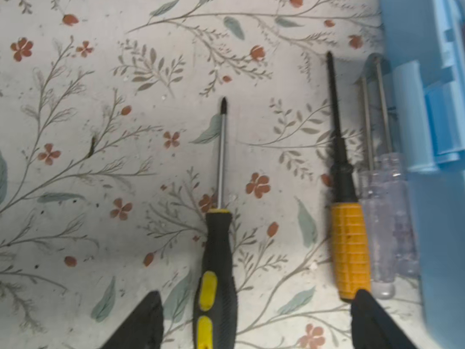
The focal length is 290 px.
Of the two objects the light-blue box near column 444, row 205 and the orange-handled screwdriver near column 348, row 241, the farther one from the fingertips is the light-blue box.
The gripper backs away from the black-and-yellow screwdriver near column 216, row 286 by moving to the right.
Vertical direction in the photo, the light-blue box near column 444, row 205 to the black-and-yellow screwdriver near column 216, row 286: down.
